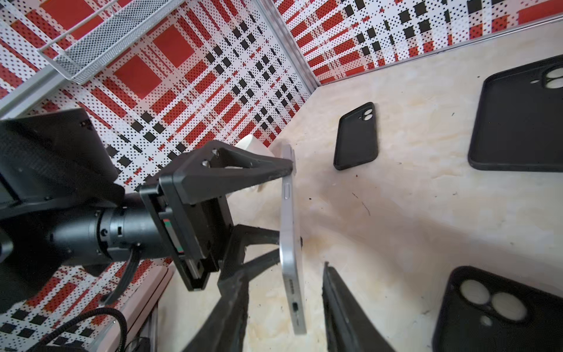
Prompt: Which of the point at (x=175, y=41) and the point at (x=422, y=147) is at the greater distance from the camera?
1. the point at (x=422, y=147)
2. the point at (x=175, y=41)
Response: 2. the point at (x=175, y=41)

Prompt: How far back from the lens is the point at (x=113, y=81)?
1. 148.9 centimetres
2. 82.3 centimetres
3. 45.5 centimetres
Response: 3. 45.5 centimetres

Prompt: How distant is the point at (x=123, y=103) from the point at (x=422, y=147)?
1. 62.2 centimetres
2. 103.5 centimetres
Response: 1. 62.2 centimetres

